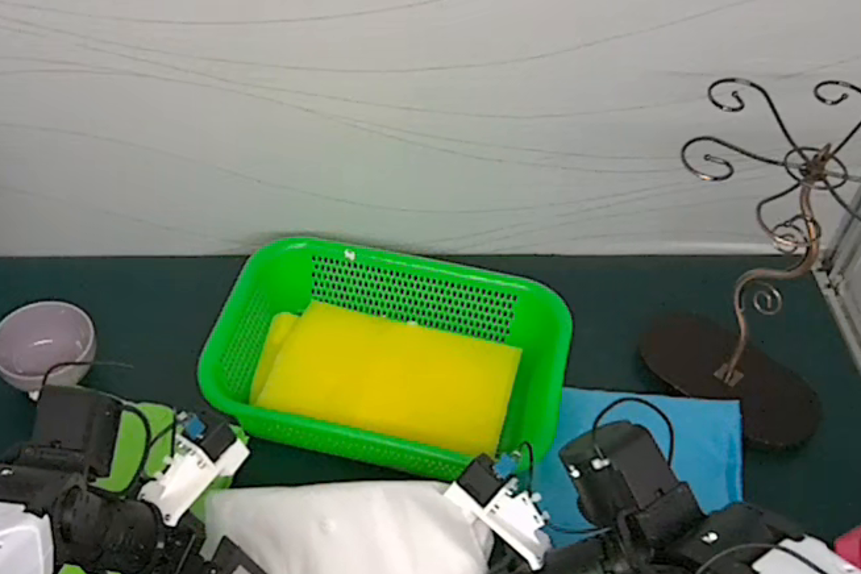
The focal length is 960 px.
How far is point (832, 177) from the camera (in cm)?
86.8
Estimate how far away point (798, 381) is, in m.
1.097
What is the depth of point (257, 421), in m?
1.037
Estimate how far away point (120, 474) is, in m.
0.747
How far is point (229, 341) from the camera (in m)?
1.062
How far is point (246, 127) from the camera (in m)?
1.121
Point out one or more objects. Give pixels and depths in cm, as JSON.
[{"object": "dark metal jewelry stand", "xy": [747, 381], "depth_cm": 109.7}]
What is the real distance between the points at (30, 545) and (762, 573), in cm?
44.7
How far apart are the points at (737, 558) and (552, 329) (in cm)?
48.6
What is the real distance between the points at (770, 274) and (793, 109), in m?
0.164
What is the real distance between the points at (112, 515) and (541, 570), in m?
0.327
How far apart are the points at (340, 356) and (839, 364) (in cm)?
59.3
